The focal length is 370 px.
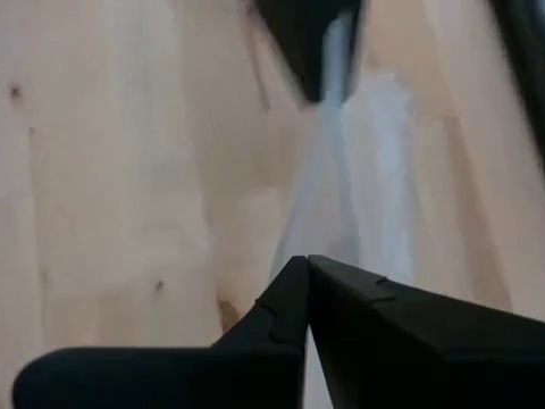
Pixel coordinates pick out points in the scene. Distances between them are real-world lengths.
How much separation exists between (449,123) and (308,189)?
109mm

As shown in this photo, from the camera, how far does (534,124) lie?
9.87 inches

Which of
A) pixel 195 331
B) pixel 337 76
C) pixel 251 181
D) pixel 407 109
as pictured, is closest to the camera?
pixel 337 76

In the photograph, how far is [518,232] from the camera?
236mm

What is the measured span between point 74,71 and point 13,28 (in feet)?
0.140

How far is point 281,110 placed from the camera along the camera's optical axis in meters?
0.226

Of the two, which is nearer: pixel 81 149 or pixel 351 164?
pixel 81 149

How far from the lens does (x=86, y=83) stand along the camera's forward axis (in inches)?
8.22

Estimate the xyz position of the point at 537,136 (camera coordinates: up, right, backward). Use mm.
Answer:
(46, 180, -250)

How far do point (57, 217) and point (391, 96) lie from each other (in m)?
0.212

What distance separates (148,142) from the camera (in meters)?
0.208

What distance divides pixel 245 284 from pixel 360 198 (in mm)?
85

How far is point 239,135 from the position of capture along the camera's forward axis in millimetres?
218

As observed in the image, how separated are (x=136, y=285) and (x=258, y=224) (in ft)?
0.237

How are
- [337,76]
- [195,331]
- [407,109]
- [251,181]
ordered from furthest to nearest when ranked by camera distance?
[407,109], [251,181], [195,331], [337,76]

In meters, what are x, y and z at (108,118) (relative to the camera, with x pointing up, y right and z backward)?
(0.048, -0.093, -0.207)

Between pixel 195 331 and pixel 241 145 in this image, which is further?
pixel 241 145

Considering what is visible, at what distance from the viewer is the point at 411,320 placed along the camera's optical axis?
0.051 metres

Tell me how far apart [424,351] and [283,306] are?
31 millimetres

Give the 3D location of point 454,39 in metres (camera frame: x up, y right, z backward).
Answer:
(0.117, 0.129, -0.260)

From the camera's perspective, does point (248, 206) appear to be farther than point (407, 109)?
No

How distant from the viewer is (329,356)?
77mm

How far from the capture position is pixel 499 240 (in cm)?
23.2
